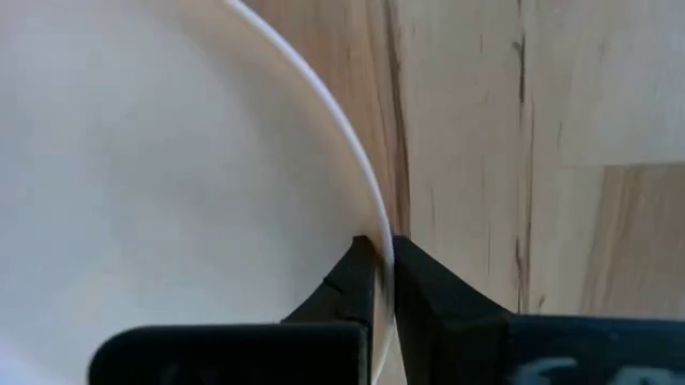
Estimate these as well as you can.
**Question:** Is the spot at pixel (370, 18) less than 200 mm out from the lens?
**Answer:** yes

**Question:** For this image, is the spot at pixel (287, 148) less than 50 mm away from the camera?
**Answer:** no

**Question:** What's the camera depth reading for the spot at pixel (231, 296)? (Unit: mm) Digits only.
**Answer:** 122

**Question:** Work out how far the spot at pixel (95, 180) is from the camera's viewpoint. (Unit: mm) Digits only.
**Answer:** 113

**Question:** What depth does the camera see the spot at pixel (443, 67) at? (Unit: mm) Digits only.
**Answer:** 95

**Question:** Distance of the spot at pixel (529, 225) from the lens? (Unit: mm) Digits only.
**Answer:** 108

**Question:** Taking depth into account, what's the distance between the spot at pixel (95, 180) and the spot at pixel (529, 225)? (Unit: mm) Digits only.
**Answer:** 141

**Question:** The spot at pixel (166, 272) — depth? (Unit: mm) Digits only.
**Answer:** 122

